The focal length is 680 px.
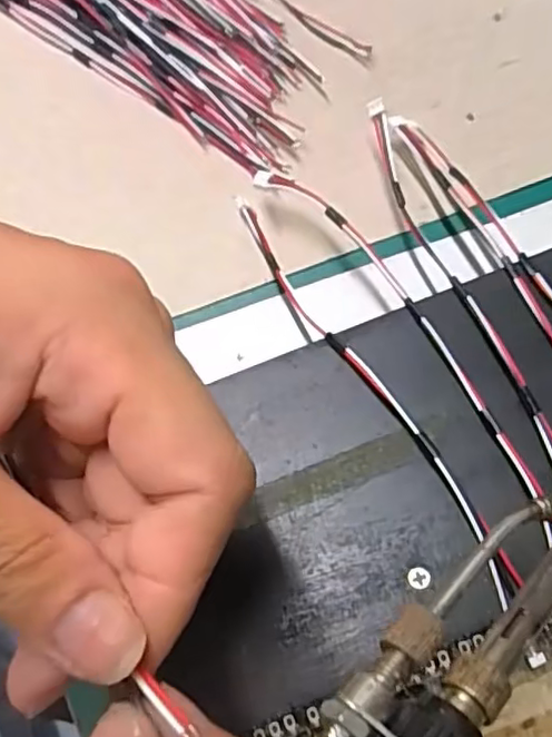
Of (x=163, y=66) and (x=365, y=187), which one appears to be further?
(x=163, y=66)

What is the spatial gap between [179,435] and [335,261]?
17.7 cm

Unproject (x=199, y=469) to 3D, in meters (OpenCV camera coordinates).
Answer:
(-0.014, 0.019, 0.125)

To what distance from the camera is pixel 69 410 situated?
5.08 inches

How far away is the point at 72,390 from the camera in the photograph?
0.13 metres

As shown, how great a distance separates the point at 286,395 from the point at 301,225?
90 mm

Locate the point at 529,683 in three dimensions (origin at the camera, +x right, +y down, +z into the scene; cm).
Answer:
(8.3, 10.2, 20.1)

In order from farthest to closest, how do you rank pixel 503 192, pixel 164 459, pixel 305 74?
pixel 305 74, pixel 503 192, pixel 164 459

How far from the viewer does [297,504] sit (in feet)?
0.72

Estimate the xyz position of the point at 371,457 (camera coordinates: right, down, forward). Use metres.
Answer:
(0.032, 0.030, 0.224)

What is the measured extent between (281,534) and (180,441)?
0.10 metres

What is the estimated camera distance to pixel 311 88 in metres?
0.32

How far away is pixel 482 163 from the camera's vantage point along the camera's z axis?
0.30 meters

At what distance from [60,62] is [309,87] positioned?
0.385 feet

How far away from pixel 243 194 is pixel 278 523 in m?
0.15

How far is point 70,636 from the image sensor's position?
4.86 inches

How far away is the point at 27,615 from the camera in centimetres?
12.3

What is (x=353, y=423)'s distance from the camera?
230 millimetres

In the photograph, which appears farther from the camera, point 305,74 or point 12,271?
point 305,74

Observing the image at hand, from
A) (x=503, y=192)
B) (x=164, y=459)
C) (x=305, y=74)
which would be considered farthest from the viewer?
(x=305, y=74)

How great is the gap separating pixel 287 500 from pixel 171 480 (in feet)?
0.33

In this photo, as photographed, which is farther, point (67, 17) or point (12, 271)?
point (67, 17)

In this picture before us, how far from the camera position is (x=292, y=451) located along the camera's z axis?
0.749ft
